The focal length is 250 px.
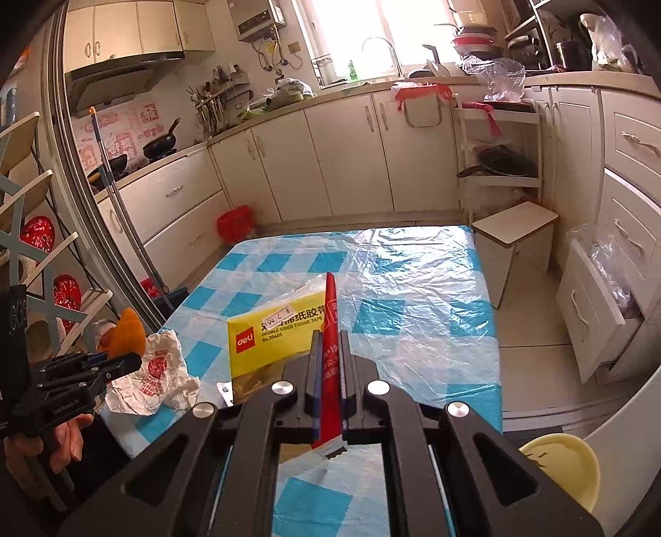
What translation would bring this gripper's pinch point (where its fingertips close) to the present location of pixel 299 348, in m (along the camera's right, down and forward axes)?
(-0.018, 0.002, 0.004)

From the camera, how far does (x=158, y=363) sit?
0.294m

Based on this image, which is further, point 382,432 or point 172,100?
point 172,100

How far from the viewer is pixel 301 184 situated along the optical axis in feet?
4.738

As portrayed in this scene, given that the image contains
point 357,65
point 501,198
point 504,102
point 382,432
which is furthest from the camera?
point 357,65

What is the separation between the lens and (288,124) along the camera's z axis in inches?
48.16

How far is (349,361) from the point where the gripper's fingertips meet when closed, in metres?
0.035

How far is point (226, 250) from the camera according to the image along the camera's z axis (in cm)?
168.5

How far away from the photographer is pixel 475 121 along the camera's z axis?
0.793 m

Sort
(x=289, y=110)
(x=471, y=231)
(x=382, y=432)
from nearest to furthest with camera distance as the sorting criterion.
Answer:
(x=382, y=432)
(x=471, y=231)
(x=289, y=110)

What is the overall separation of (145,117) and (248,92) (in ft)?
2.907

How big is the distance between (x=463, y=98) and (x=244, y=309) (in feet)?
3.981

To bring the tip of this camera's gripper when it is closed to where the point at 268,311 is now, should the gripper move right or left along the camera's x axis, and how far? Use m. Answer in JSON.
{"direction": "left", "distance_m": 0.041}

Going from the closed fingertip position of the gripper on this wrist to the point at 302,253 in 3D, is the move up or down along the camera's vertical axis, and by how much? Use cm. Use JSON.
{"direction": "up", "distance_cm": 8.1}

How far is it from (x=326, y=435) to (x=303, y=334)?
0.059 meters

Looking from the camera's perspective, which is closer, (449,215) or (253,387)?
(253,387)

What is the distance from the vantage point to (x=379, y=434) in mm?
65

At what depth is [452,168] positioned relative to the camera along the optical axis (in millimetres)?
1079

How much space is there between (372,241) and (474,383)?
0.994ft

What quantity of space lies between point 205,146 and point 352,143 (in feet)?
3.316

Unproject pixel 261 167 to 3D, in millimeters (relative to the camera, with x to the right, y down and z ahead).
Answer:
(-433, -684, 1447)

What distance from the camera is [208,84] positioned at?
5.014 feet

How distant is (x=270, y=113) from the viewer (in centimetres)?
120.5

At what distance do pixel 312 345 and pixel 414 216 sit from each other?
4.469 feet

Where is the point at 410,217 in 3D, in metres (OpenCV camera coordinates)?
(0.447, -0.328, 1.343)

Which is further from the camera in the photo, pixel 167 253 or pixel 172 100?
pixel 172 100

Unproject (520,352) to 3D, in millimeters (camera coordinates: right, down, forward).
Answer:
(574, 228, 584)
